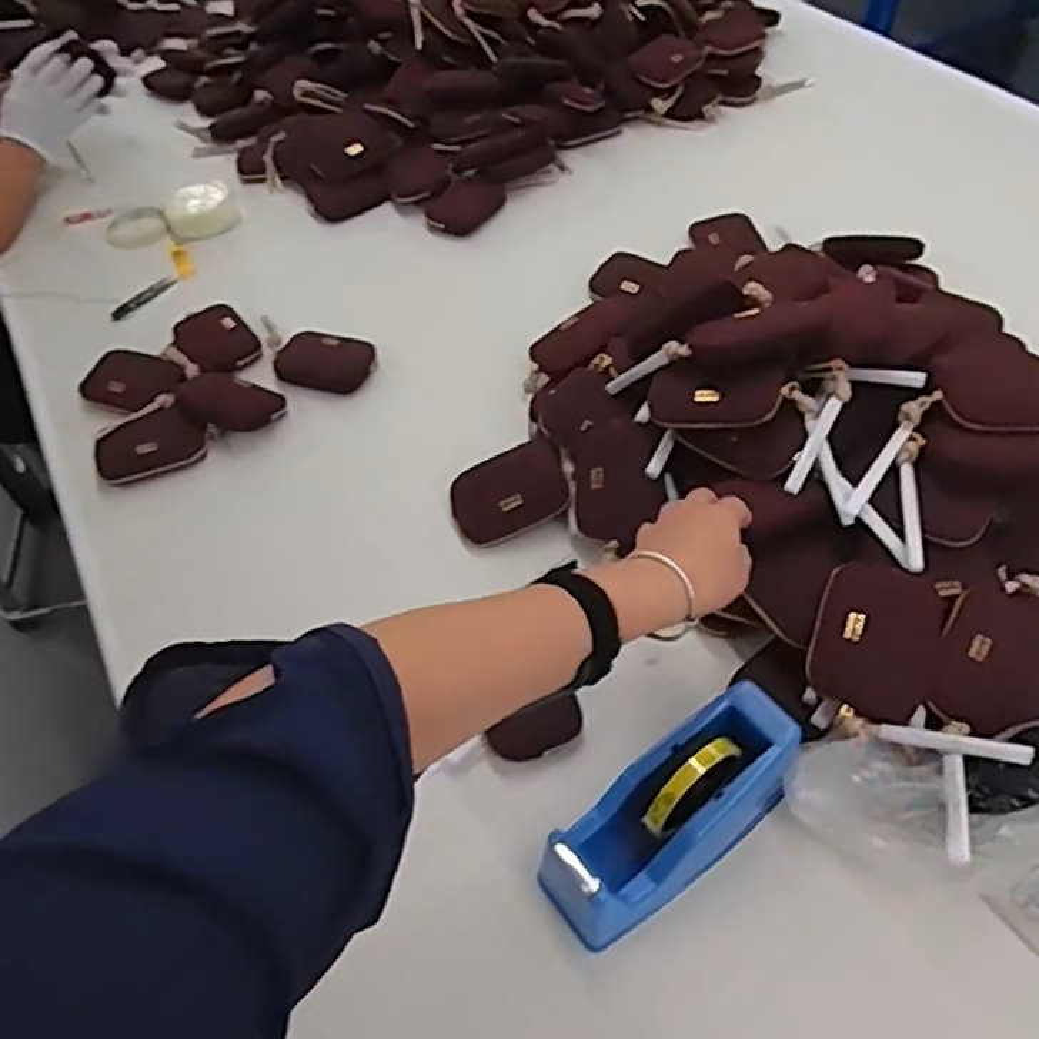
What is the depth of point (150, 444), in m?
0.878
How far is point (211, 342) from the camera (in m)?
1.000
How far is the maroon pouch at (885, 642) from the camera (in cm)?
62.1
